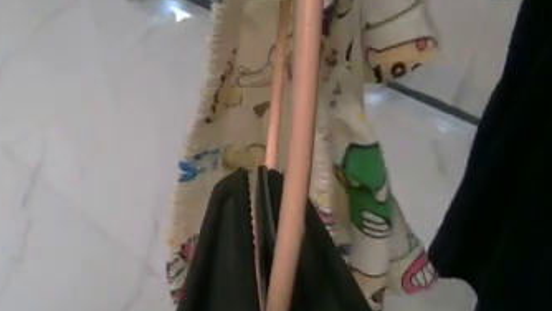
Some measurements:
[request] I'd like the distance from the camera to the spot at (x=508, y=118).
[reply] 0.63 metres
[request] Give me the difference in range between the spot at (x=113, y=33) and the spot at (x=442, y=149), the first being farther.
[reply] 0.45 metres
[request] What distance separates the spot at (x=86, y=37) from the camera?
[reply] 1.98 metres
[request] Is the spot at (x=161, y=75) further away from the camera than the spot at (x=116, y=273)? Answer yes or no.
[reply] Yes
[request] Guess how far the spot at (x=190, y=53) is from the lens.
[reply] 1.90 metres
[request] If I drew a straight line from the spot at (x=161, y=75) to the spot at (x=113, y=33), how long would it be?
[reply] 0.34 metres
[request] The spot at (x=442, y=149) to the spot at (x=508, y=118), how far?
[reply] 0.94 metres
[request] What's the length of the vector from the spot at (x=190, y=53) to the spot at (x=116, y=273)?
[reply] 0.91 metres
